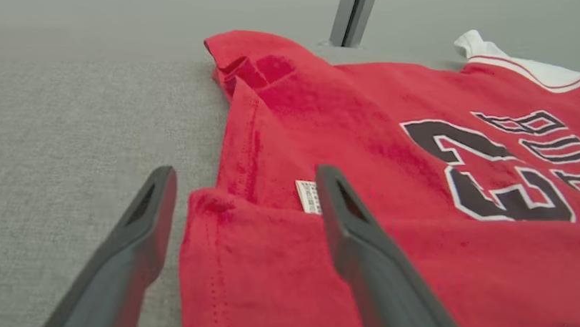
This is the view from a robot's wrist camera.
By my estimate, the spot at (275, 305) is 14.2 cm from the camera.
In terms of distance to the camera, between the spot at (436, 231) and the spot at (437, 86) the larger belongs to the spot at (437, 86).
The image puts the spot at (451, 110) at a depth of 29.1 cm.
